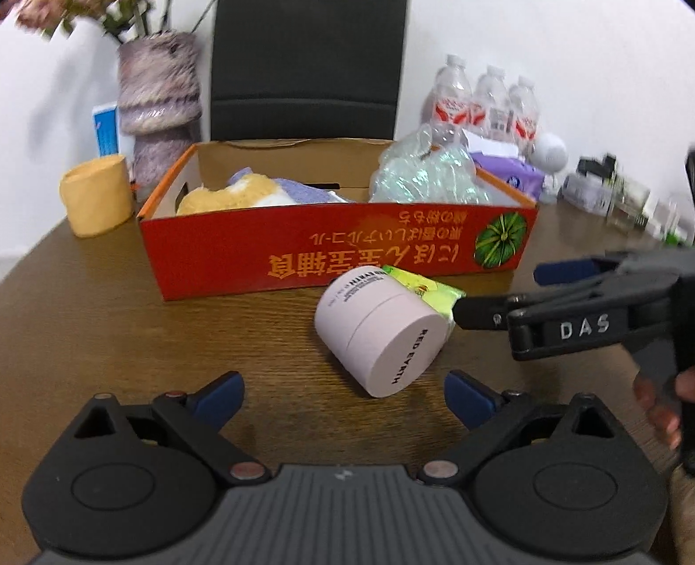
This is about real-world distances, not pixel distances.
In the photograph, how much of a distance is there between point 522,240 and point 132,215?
0.455 metres

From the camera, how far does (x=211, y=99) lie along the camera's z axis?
370 mm

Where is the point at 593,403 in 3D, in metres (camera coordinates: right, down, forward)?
(0.074, 0.035, 0.074)

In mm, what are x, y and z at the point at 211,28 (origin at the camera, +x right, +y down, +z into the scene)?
(-220, -418, 387)

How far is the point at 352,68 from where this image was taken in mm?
365

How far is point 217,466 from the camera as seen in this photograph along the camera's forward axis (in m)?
0.059

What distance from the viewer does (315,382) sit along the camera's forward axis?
184 millimetres

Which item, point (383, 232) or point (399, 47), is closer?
point (383, 232)

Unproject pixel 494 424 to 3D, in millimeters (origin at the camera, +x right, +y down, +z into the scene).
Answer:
(39, 37, 75)

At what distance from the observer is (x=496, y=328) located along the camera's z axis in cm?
16.9

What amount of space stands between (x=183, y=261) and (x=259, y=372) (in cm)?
9.6

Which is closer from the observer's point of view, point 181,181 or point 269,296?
point 269,296

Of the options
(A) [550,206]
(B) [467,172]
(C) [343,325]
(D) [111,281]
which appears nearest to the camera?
(C) [343,325]

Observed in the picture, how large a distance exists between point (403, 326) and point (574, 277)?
0.161 meters

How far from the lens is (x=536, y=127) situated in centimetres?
49.2

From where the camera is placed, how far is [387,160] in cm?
33.6

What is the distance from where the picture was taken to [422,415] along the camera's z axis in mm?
170

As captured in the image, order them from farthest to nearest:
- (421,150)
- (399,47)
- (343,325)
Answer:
(399,47) → (421,150) → (343,325)

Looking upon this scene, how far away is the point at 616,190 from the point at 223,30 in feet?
2.576

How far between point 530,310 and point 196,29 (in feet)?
1.950

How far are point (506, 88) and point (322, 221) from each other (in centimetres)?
52.7

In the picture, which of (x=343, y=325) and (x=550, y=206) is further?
(x=550, y=206)

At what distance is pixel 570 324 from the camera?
0.111 meters
